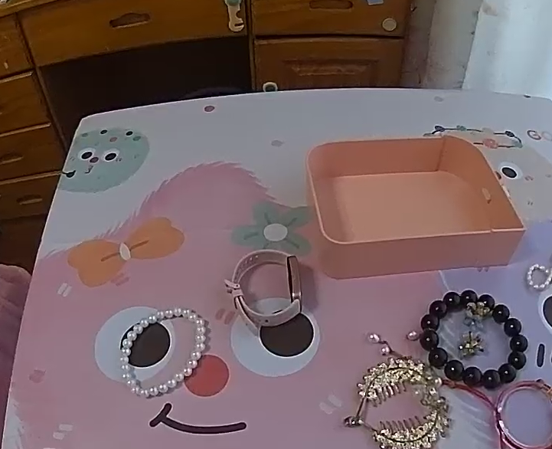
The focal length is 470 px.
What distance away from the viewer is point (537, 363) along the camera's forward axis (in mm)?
331

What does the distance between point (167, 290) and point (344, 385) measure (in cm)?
16.9

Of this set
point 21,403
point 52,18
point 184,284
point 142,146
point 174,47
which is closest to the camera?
point 21,403

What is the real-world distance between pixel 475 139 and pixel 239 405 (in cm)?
41.4

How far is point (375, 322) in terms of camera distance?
14.34 inches

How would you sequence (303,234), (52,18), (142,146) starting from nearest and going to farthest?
(303,234)
(142,146)
(52,18)

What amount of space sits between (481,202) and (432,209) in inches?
2.02

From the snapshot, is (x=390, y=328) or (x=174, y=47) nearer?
(x=390, y=328)

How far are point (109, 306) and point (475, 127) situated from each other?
0.468 metres

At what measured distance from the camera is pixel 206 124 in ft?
1.816

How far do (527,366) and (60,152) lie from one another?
1.162m

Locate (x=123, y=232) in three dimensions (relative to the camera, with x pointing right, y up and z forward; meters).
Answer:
(-0.147, -0.005, 0.440)

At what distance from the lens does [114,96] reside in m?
1.159

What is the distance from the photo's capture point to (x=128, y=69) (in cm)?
107.7

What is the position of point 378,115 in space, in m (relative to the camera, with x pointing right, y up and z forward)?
(0.124, 0.137, 0.560)

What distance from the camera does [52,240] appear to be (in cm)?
43.9

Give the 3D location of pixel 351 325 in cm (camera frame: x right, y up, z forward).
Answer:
(6.0, -7.8, 36.3)

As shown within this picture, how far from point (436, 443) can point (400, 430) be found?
0.094ft

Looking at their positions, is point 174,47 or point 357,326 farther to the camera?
point 174,47

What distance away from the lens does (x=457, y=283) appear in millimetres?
388

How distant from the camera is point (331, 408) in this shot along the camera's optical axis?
316 mm

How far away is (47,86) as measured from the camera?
1011 mm

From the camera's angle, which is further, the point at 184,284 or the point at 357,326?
the point at 184,284
